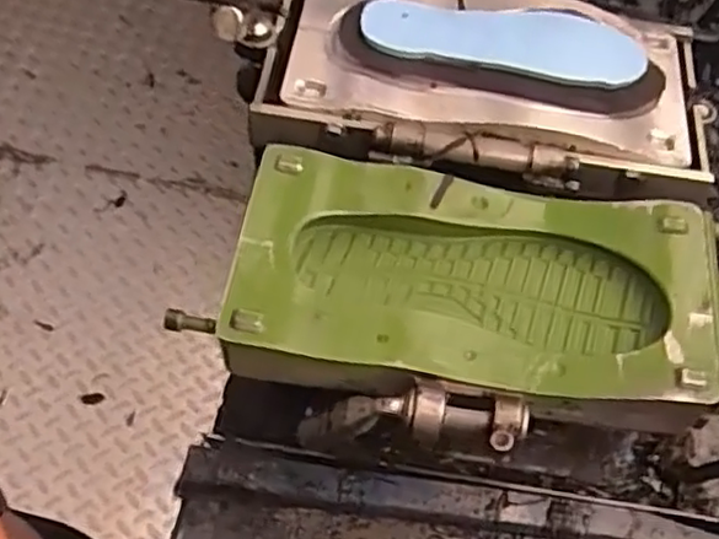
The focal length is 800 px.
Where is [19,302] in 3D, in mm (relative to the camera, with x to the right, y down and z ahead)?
(-591, 60, 1481)

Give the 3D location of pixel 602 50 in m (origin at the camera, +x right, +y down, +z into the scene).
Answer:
(0.210, -0.187, 0.670)

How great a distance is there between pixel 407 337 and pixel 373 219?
115mm

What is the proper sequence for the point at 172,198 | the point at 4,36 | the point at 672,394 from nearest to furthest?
the point at 672,394 < the point at 172,198 < the point at 4,36

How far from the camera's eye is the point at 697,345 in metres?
0.54

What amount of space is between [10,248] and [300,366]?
45.53 inches

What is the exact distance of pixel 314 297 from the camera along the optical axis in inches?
21.84

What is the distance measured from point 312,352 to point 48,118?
1352mm

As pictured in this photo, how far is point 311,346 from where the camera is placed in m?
0.53

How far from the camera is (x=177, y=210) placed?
1.60 metres

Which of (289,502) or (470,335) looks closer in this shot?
(470,335)

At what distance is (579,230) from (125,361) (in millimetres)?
1009

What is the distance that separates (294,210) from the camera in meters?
0.59

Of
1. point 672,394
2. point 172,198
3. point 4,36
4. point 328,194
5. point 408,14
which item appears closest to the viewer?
point 672,394

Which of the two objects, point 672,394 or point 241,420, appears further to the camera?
point 241,420

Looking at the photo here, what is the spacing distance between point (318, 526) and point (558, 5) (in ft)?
1.64

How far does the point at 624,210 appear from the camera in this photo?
1.999 ft

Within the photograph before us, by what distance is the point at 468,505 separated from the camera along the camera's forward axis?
61.3cm

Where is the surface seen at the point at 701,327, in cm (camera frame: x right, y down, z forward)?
(24.3, 4.1, 54.2)

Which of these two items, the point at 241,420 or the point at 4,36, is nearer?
the point at 241,420

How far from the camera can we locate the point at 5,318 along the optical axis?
146.0 centimetres

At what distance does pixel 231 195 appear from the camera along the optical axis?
1.63 m

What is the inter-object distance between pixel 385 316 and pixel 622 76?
11.94 inches
